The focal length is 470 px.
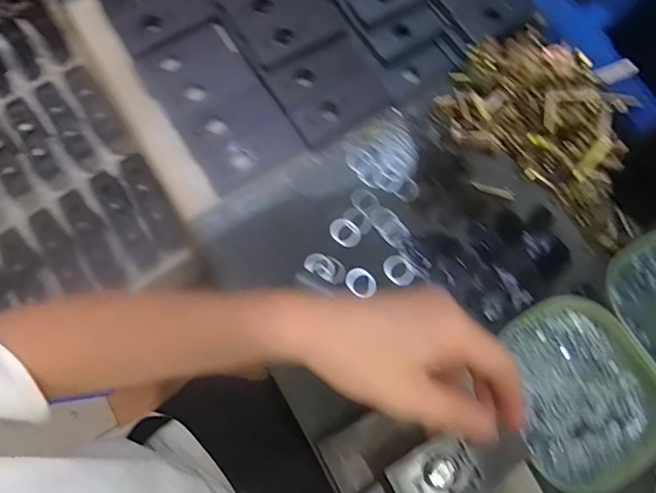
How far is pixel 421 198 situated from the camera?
48.5 centimetres

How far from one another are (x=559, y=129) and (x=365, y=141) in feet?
0.64

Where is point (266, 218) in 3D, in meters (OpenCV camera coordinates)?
(-0.063, -0.028, 0.475)

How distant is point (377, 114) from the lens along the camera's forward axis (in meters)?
0.51

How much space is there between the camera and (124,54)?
0.51 meters

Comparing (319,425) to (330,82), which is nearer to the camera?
(319,425)

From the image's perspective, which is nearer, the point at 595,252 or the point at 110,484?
the point at 110,484

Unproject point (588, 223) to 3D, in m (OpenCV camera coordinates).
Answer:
(0.264, -0.023, 0.473)

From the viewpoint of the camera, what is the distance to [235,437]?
0.55m

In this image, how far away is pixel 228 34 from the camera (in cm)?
51.6

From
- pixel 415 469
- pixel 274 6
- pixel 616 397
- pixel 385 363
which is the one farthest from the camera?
pixel 274 6

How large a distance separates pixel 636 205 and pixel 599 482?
0.31m

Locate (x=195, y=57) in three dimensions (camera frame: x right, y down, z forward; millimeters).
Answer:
(-146, -209, 515)

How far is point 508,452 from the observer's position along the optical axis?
353mm

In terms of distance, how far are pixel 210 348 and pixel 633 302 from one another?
15.83 inches

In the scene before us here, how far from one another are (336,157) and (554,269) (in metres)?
0.25

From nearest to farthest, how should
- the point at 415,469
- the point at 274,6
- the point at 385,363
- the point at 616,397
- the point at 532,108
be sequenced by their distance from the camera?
the point at 385,363, the point at 415,469, the point at 616,397, the point at 532,108, the point at 274,6

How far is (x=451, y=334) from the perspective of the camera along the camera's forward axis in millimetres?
279

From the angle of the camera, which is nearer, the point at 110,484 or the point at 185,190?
the point at 110,484

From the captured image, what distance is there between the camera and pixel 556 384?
1.419 ft

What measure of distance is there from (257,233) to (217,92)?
0.17m

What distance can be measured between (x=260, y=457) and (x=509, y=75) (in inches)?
19.58

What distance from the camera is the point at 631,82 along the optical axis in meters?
0.46
